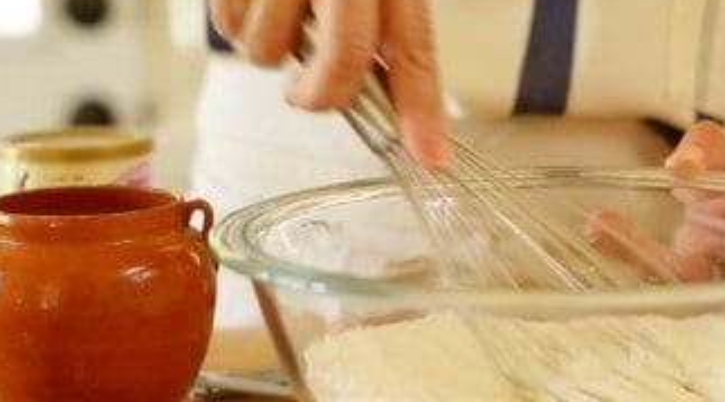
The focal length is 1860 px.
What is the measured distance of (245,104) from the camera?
1153 mm

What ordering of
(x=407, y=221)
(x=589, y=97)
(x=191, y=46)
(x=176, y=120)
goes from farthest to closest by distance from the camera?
(x=176, y=120) → (x=191, y=46) → (x=589, y=97) → (x=407, y=221)

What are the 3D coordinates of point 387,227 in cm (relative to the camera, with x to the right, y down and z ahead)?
(1, 1, 78)

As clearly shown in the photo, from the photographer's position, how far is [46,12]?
2.08 meters

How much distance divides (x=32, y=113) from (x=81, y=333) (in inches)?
54.9

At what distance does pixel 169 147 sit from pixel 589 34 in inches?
34.6

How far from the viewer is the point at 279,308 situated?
67 centimetres

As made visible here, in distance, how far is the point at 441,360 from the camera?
0.67m

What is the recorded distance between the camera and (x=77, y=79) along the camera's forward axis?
2.09 metres

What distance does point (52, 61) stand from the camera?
6.85 feet

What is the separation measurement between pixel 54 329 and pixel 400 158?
15 centimetres

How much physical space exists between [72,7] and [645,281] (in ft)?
4.55

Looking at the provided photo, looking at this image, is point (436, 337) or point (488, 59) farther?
point (488, 59)

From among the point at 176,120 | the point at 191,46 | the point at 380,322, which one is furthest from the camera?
the point at 176,120

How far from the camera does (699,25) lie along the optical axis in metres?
1.08

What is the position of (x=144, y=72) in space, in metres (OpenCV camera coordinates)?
(-0.24, -0.14, 2.10)

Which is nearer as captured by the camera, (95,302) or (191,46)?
(95,302)

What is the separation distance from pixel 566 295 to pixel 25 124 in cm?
159

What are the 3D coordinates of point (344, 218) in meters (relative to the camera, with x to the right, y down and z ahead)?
(-0.01, 0.01, 0.77)

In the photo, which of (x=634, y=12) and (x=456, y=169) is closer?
(x=456, y=169)

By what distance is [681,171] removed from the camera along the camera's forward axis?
81 centimetres

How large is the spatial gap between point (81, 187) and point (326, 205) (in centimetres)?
11

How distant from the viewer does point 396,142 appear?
0.69 m
